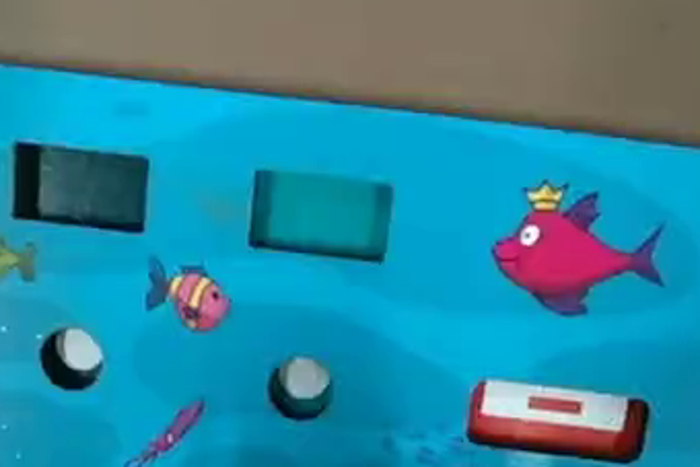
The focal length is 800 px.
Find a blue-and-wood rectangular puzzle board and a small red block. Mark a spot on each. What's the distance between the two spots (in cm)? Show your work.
Blue-and-wood rectangular puzzle board: pixel (213, 235), depth ≈ 14.7 cm
Small red block: pixel (515, 416), depth ≈ 15.4 cm
Offset across the image ≈ 6.7 cm
Depth offset = 15.4 - 14.7 = 0.7 cm
Distance = √(offset across the image² + depth offset²) = √(6.7² + 0.7²) = 6.7 cm
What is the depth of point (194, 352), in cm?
15.2
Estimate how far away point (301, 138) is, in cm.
14.3
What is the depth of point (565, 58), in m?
0.141
